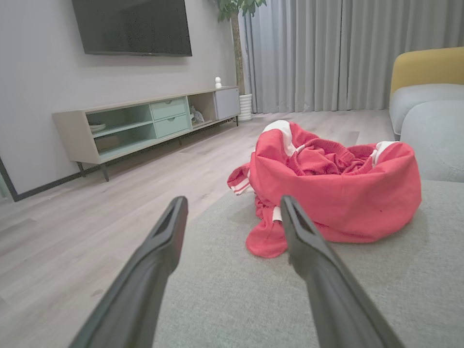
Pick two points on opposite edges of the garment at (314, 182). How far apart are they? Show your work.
Actual size ≈ 28.2 cm
Opposite edges: (236, 195), (417, 166)
Size in the image = sqrt((417 - 236)^2 + (195 - 166)^2) = 183 px
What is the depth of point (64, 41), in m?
1.611
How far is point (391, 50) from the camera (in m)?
2.884
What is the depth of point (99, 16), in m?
1.710
